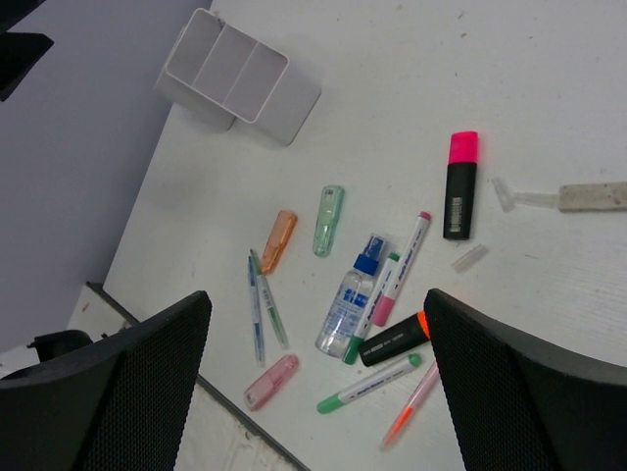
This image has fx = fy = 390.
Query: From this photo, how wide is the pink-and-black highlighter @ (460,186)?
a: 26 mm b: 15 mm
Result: a
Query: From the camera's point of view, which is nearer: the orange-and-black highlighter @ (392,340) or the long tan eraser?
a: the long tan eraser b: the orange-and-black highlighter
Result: a
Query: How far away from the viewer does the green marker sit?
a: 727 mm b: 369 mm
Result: b
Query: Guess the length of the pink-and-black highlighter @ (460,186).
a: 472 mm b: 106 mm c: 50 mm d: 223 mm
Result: b
